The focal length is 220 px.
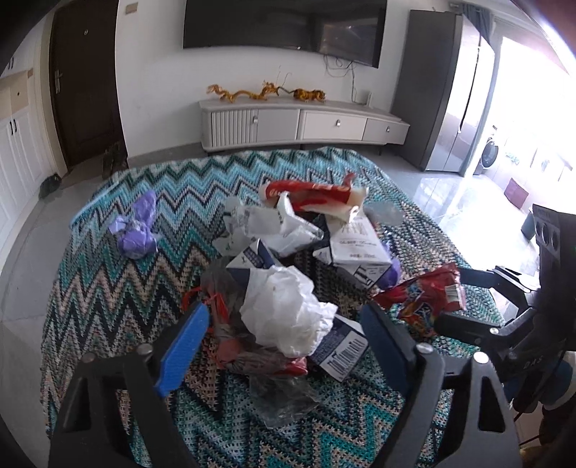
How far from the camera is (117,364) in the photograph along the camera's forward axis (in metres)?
0.06

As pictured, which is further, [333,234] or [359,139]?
[359,139]

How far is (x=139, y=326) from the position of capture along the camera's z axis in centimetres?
16.7

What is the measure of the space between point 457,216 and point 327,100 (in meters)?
1.38

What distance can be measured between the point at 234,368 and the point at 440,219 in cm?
156.0

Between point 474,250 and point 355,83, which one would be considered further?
point 355,83

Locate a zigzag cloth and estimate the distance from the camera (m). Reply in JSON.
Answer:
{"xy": [119, 288], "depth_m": 0.189}

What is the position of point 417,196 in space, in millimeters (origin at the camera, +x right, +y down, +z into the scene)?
(972, -340, 1393)

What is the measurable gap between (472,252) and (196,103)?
2078 mm

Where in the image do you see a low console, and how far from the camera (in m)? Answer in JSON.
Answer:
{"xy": [302, 122], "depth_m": 1.376}

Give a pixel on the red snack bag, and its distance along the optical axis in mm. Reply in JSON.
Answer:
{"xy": [425, 299], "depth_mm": 164}

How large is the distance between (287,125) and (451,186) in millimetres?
1704

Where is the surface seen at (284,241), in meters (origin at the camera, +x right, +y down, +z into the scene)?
(0.000, -0.001, 0.193)

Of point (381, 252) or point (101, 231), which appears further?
point (101, 231)

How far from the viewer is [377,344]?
8.7 cm

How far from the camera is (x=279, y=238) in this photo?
0.19 meters

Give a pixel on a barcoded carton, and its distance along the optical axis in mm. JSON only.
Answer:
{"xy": [338, 355], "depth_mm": 136}

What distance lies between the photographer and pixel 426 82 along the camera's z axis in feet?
4.27

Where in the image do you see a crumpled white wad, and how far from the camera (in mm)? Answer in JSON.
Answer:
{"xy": [284, 310], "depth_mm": 123}

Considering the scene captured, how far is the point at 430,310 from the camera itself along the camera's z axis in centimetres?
15.9

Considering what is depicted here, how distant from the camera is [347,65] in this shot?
1358mm

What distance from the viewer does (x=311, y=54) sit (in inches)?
47.84
